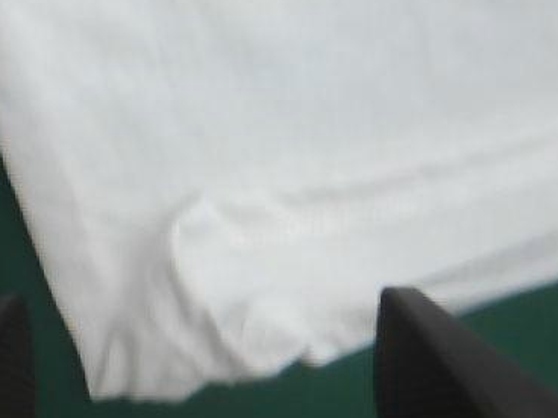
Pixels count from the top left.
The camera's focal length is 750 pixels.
### Judging by depth only, is point (156, 111) nearer to the viewer than point (537, 99)? Return a boolean.
true

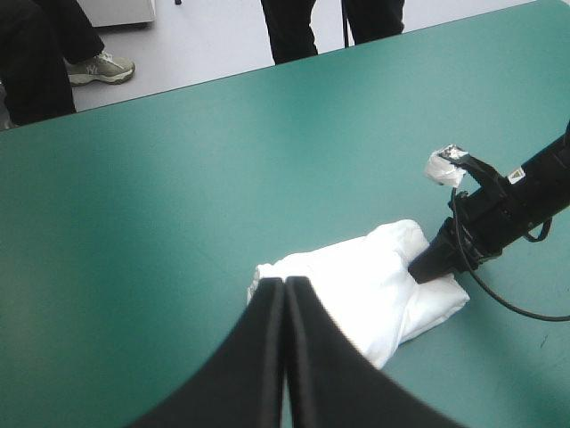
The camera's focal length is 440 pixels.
### Judging by depth only, is the T-shirt at (356, 289) nearer to the viewer than point (490, 177)? Return a boolean.
false

